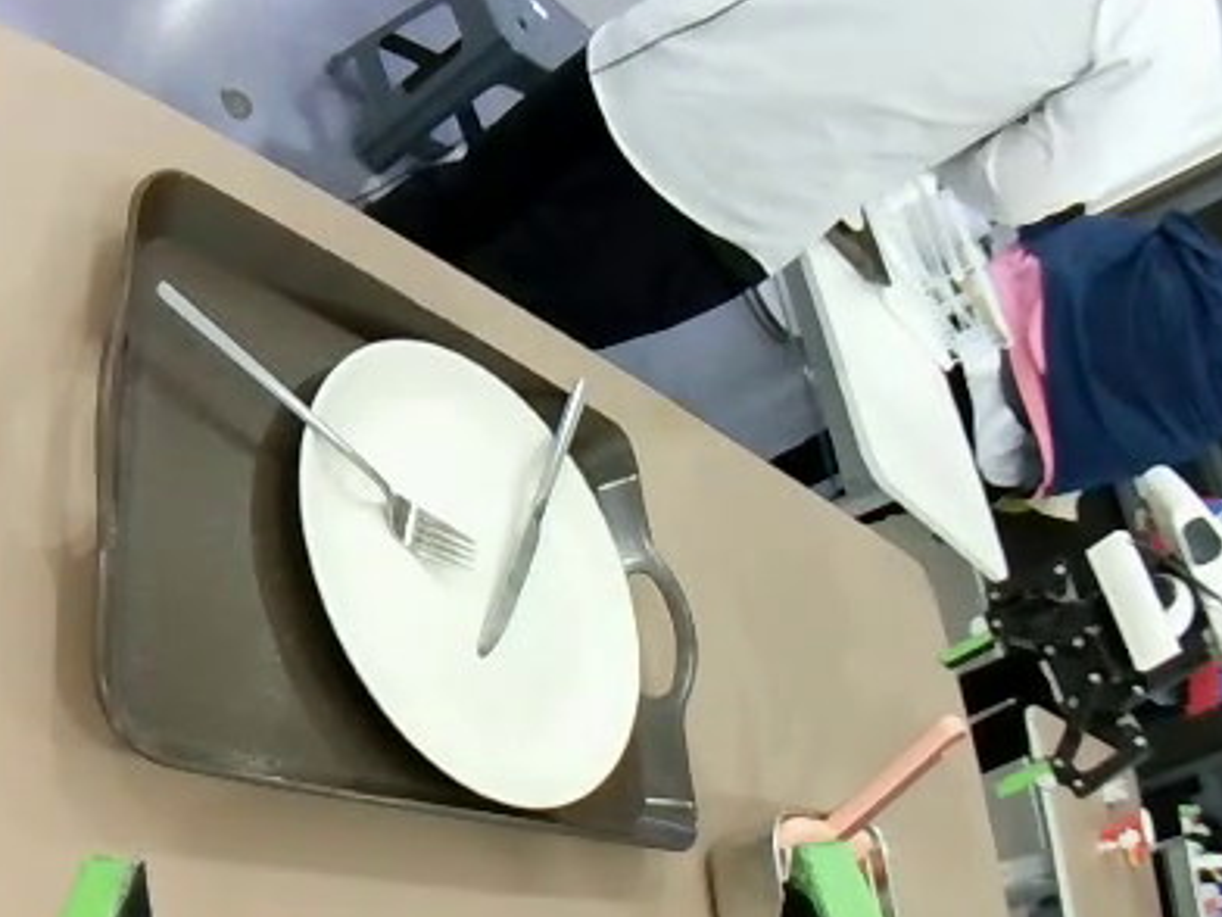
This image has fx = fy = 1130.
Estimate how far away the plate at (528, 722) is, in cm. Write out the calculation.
Physical size ≈ 25.2 cm
Edges: (365, 348), (574, 801)
Apparent size = sqrt((574 - 365)^2 + (801 - 348)^2) = 499 px
Depth = focal length * physical size / apparent size = 1130 * 25.2 / 499 = 57.1 cm
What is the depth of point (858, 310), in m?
1.538
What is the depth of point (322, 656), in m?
0.502
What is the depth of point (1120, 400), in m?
1.959
